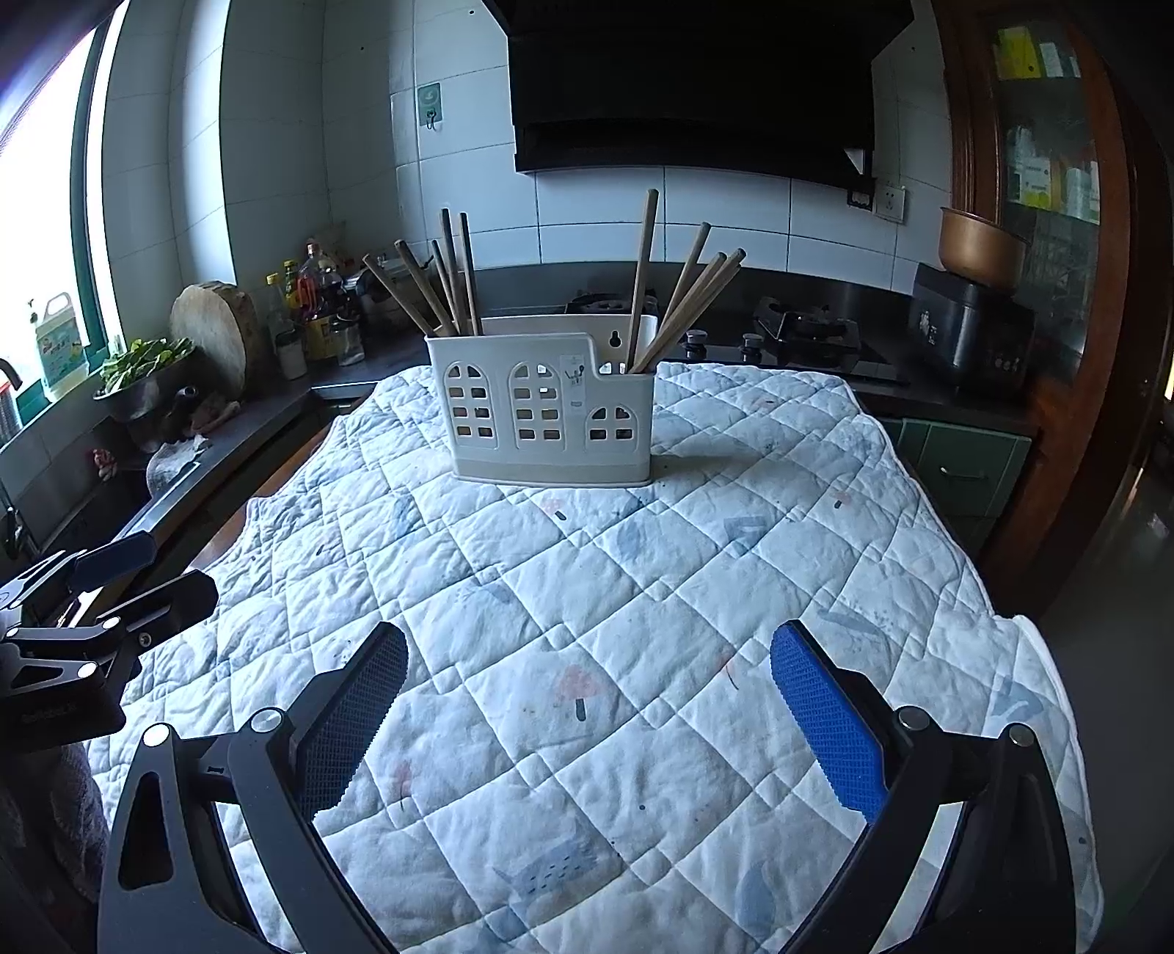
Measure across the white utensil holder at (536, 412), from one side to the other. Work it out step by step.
Real size ≈ 15.6 cm
Edge pixels: (541, 315), (541, 486)
Size in pixels = 486 − 315 = 171 px
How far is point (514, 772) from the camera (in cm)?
20.4
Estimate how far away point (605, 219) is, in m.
0.991
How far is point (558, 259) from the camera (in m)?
1.075
